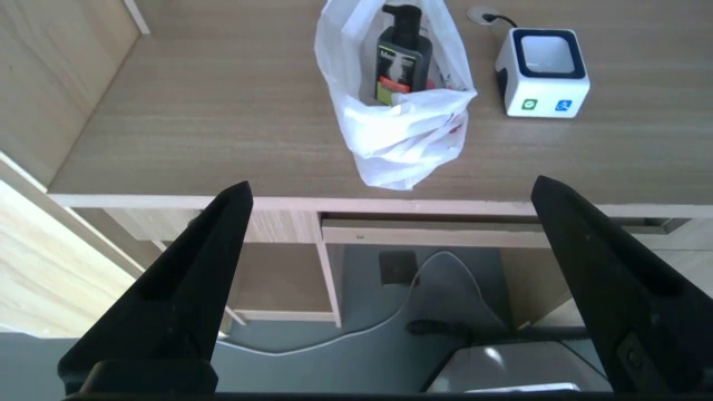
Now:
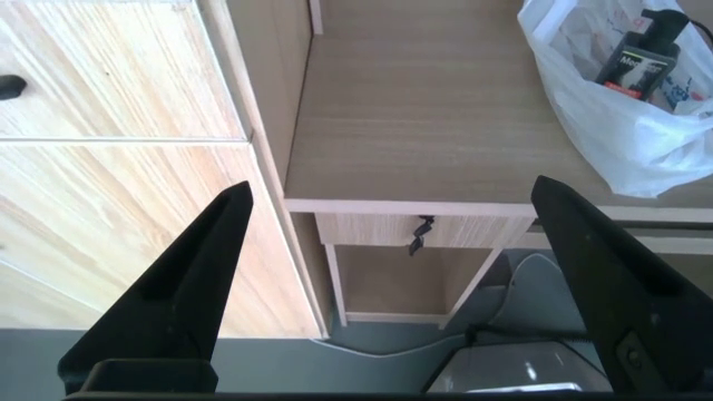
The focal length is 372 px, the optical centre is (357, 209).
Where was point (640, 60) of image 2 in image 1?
[394, 54]
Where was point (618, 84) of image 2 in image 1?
[389, 78]
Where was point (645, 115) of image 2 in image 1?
[348, 106]
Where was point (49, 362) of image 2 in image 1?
out of view
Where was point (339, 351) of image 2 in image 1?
[238, 350]
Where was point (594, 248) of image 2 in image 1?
on the gripper
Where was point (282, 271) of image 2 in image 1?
[104, 267]
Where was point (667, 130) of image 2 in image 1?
[367, 121]
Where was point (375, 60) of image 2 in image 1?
[193, 60]
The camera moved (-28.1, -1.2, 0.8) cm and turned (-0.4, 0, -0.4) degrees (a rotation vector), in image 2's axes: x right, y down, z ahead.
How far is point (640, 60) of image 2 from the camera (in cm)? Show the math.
Same point in image 1: (394, 54)
Lens distortion: small
Without the rotation = (394, 54) rotated by (0.4, 0, 0.4) degrees = (395, 51)
Disparity in x = 395 − 640 = -245 px
Pixels from centre = 395 − 357 = 38 px
Depth = (focal length × move right − pixels from centre × move ahead) ÷ disparity = (372 × (-28.1) − 38 × 0.8) ÷ (-245) = (-10453.2 − 30.4) ÷ (-245) = -10483.6 ÷ (-245) = 42.8 cm
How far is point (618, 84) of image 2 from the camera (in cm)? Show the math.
Same point in image 1: (389, 78)
Lens distortion: small
Without the rotation = (389, 78) rotated by (0.4, 0, 0.4) degrees = (390, 75)
Disparity in x = 390 − 618 = -228 px
Pixels from centre = 390 − 357 = 33 px
Depth = (focal length × move right − pixels from centre × move ahead) ÷ disparity = (372 × (-28.1) − 33 × 0.8) ÷ (-228) = (-10453.2 − 26.4) ÷ (-228) = -10479.6 ÷ (-228) = 46.0 cm
